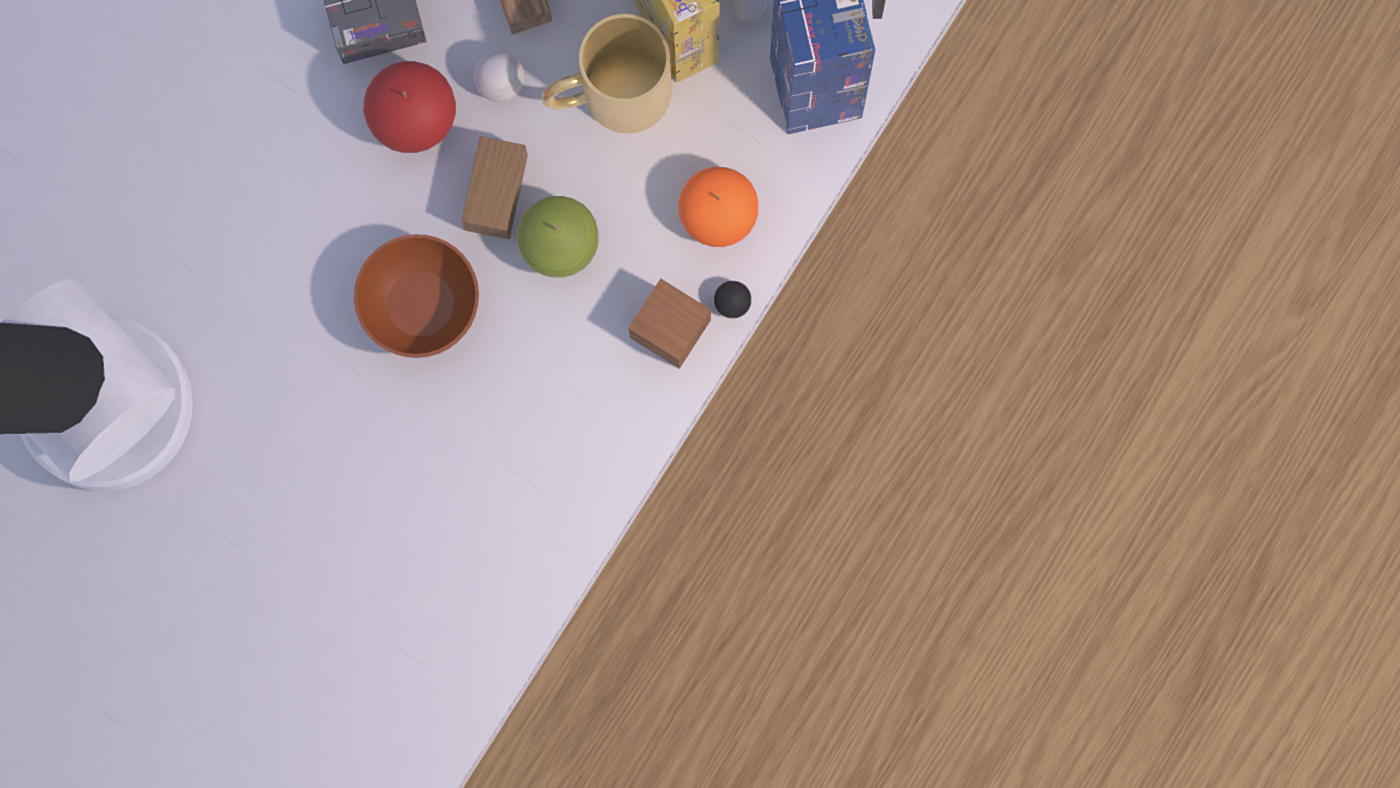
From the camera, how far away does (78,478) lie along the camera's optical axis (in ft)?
8.085

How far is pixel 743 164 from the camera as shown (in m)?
2.633

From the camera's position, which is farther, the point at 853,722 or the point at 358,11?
the point at 853,722

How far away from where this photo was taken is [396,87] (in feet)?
8.439

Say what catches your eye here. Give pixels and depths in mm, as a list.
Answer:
- bowl (416, 296): 2613 mm
- block (670, 323): 2562 mm

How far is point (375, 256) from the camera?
2584 mm

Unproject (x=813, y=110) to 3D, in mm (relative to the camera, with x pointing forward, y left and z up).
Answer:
(2571, -94, 235)

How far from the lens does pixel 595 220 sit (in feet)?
8.494

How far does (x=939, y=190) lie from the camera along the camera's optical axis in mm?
3333

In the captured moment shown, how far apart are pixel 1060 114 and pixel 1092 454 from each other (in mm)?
371

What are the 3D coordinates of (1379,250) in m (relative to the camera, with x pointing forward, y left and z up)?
(3.321, -0.728, 0.154)

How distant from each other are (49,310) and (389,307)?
1.016 feet

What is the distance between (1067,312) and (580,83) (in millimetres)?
921

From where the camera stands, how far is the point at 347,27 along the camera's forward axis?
8.532 feet

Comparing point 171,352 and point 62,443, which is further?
point 171,352

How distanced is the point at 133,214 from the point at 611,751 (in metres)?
0.897

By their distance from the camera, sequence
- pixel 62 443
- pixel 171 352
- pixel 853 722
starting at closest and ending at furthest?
1. pixel 62 443
2. pixel 171 352
3. pixel 853 722

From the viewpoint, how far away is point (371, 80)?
8.680 feet
